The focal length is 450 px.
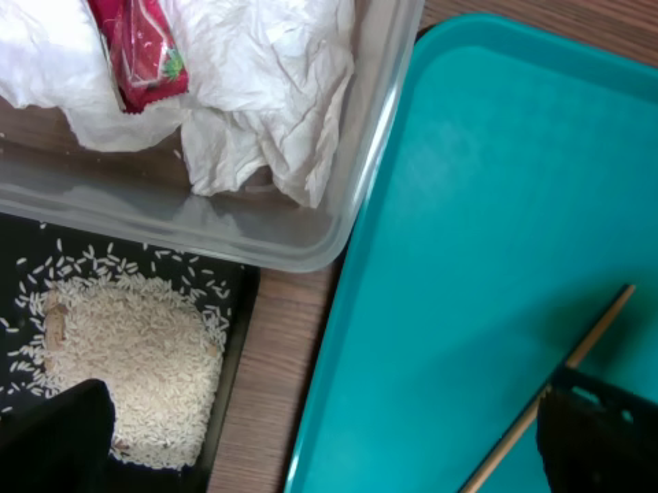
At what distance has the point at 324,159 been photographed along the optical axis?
0.719 feet

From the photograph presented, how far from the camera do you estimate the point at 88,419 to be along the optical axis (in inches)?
3.39

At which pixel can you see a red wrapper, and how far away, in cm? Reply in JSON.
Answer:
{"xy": [135, 49], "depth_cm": 21.2}

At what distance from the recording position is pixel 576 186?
29.0 cm

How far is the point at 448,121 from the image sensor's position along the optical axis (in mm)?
273

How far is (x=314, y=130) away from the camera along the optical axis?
0.228m

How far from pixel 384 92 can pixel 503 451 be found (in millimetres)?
278

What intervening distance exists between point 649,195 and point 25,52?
0.382 meters

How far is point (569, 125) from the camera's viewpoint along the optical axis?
282 mm

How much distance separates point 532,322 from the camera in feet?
1.005

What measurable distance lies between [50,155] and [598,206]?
0.342 meters

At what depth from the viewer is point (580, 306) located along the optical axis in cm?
30.8

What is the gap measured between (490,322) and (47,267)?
11.14 inches

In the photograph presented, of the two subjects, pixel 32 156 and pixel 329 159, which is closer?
pixel 329 159

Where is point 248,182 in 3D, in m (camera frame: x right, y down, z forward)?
(-0.047, -0.037, 0.260)

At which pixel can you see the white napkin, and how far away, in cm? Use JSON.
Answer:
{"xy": [258, 95], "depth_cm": 22.7}

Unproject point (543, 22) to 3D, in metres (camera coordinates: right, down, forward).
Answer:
(0.130, -0.136, 0.269)

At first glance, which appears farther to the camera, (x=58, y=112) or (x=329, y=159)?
(x=58, y=112)

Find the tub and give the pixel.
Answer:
(93, 192)

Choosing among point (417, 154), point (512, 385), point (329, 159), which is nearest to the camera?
point (329, 159)
